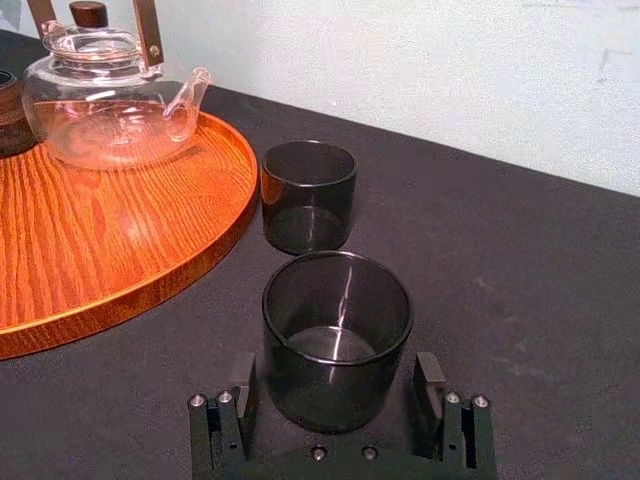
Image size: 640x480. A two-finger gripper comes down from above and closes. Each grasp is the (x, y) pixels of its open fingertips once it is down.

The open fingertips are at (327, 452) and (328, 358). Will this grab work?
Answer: Yes

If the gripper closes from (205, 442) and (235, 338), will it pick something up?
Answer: No

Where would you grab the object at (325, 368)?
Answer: [[329, 459], [339, 352]]

